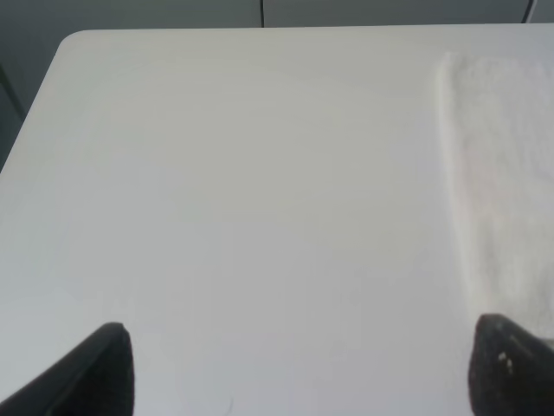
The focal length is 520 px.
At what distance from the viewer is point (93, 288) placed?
430 millimetres

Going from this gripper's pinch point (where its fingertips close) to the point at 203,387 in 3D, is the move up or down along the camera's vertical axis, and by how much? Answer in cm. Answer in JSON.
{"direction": "down", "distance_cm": 9.5}

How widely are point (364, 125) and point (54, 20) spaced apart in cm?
52.3

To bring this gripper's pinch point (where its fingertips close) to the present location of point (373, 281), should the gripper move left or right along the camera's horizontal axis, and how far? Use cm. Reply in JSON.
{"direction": "right", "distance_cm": 7.1}

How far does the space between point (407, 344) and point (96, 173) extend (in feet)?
1.068

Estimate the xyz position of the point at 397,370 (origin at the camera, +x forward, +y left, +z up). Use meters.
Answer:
(0.381, -0.084, -0.115)

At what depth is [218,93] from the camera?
58.4cm

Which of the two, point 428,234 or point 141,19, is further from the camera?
point 141,19

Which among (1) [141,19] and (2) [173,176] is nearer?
(2) [173,176]

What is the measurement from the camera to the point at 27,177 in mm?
507

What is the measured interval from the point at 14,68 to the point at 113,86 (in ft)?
1.176

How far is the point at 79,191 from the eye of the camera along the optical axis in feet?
1.626

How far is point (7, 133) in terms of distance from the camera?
909 millimetres

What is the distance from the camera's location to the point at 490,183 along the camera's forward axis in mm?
482

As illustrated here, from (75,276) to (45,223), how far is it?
2.71 inches

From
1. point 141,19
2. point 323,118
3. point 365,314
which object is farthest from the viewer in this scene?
point 141,19

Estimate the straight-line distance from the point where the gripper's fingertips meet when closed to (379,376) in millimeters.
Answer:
277

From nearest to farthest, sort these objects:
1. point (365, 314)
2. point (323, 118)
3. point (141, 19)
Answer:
point (365, 314), point (323, 118), point (141, 19)

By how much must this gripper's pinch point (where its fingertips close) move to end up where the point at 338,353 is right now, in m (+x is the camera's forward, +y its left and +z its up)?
(0.266, -0.038, -0.075)

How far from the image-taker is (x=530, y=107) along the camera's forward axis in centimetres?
54.4

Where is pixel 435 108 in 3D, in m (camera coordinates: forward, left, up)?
(0.563, -0.164, 0.109)

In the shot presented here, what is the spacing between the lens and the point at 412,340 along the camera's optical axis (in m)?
0.396

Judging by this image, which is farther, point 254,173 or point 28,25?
point 28,25

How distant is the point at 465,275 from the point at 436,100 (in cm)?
22.0

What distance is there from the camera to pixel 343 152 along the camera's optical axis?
0.525 meters

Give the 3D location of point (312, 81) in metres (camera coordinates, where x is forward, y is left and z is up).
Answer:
(0.596, -0.034, 0.147)

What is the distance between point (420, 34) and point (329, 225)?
318 millimetres
